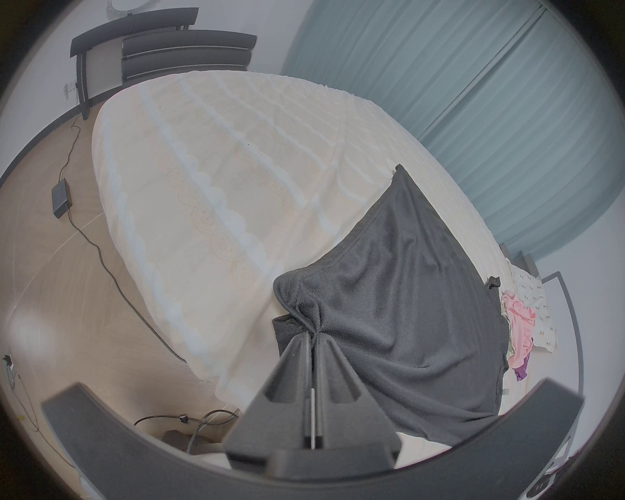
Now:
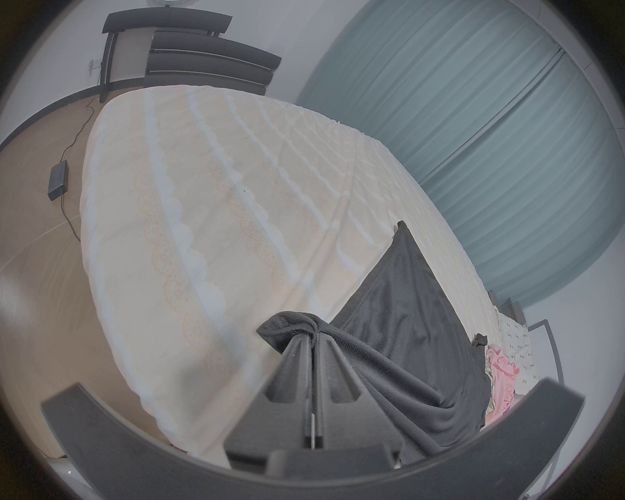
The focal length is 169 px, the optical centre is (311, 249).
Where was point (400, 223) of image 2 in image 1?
[398, 166]
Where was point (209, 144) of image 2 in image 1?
[209, 114]
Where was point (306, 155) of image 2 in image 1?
[298, 115]
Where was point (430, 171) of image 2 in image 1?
[426, 126]
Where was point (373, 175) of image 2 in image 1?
[366, 129]
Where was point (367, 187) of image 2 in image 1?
[361, 138]
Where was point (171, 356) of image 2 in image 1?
[200, 270]
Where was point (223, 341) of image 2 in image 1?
[246, 253]
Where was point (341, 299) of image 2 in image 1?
[348, 222]
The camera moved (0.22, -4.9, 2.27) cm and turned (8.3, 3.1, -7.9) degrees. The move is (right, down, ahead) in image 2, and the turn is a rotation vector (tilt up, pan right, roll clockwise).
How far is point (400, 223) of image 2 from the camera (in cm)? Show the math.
In image 1: (398, 166)
Lens distortion: too large to triangulate
Estimated depth ~ 32.8 cm
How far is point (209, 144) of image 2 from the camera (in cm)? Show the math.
In image 1: (209, 114)
Lens distortion: too large to triangulate
Estimated depth ~ 17.6 cm
